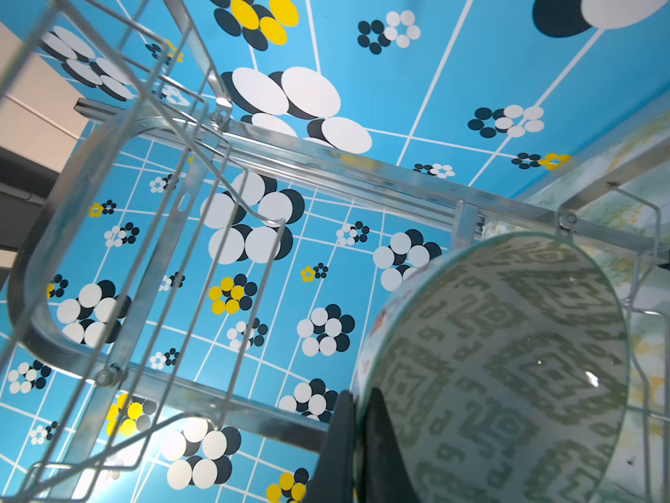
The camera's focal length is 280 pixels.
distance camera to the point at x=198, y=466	57.1 centimetres
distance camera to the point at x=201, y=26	36.3 centimetres
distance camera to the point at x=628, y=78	23.6 centimetres
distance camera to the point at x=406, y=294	8.8 centimetres
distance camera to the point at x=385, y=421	7.4 centimetres
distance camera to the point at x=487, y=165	41.7 centimetres
